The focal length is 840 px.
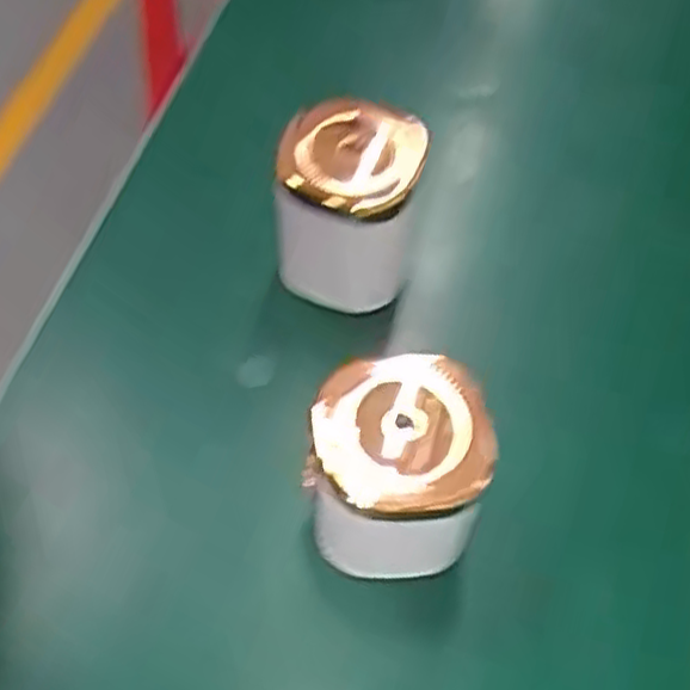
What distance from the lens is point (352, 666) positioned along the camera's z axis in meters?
0.392

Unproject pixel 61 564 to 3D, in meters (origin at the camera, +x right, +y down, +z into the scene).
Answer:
(-0.141, 0.108, 0.416)

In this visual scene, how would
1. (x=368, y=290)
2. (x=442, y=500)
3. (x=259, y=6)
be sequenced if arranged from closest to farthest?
(x=442, y=500), (x=368, y=290), (x=259, y=6)

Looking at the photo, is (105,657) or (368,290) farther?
(105,657)

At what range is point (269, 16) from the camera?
0.659m

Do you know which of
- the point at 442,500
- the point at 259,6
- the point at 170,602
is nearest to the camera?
the point at 442,500

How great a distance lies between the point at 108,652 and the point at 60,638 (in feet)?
0.085

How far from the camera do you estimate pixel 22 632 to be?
0.426 m

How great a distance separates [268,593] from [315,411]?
164mm

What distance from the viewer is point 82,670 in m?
0.422

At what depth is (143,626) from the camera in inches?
16.33

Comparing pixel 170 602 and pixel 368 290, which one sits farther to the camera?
pixel 170 602

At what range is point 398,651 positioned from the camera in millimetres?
383

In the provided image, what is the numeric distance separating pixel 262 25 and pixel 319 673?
50.0cm

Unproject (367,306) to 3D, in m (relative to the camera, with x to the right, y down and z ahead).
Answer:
(0.010, -0.017, 0.370)

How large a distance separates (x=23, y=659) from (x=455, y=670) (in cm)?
21.8

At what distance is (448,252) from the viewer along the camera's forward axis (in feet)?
1.330

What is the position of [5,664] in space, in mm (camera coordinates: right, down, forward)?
(-172, 162, 427)

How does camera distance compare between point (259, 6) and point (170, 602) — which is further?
point (259, 6)

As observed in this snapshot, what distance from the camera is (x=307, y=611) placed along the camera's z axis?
390mm

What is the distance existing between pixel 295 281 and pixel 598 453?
0.157m

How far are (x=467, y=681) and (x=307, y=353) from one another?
16.2cm

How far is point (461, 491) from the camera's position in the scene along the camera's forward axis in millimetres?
255
